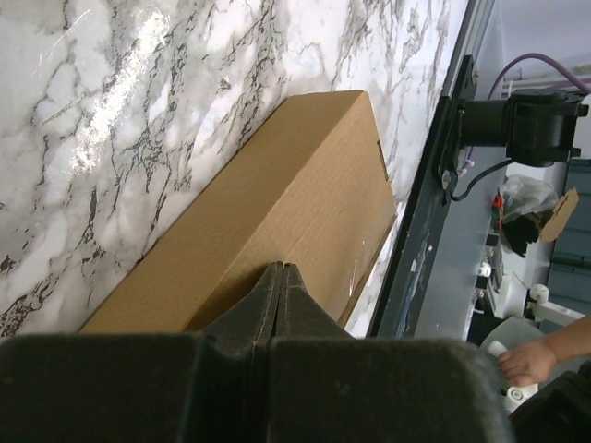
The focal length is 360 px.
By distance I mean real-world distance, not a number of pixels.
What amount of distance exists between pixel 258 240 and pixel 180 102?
0.241 ft

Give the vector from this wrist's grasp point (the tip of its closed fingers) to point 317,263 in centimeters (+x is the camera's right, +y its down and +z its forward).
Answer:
(1.6, 0.0, 3.0)

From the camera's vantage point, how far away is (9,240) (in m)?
0.12

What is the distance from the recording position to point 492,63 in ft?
2.17

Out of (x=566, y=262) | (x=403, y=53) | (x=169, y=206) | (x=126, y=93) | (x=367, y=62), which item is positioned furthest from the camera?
(x=566, y=262)

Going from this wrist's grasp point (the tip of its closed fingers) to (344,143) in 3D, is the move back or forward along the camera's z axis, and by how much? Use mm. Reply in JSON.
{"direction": "forward", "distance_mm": 32}

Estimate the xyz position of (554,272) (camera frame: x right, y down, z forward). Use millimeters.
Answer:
(1523, 278, 2123)

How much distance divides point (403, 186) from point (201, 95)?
0.905 feet

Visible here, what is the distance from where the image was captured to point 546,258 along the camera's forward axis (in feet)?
7.06

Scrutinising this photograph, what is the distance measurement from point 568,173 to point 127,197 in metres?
2.67

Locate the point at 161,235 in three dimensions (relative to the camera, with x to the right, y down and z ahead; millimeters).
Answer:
(-62, 4, 162)

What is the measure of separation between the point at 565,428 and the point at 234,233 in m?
0.14

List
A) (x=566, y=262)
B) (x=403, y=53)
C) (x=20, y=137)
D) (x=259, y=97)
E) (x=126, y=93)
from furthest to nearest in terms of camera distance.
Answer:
(x=566, y=262) > (x=403, y=53) > (x=259, y=97) > (x=126, y=93) > (x=20, y=137)

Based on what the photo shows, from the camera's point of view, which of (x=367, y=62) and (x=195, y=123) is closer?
(x=195, y=123)

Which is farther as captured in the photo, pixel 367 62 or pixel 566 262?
pixel 566 262

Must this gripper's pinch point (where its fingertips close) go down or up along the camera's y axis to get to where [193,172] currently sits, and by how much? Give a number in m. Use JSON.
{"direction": "up", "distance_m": 0.044}

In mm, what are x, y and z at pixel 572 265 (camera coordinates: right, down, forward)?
(1599, 229, 2079)

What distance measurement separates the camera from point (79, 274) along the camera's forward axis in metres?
0.14

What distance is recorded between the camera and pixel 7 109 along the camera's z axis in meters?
0.11

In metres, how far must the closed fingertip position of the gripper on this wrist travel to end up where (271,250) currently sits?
0.01

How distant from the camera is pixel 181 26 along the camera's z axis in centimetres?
15.5

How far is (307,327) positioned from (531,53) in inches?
22.32

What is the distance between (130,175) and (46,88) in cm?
4.1

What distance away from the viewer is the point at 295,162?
0.16 metres

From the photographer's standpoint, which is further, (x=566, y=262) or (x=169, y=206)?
(x=566, y=262)

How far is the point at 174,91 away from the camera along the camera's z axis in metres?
0.16

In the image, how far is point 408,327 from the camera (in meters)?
0.48
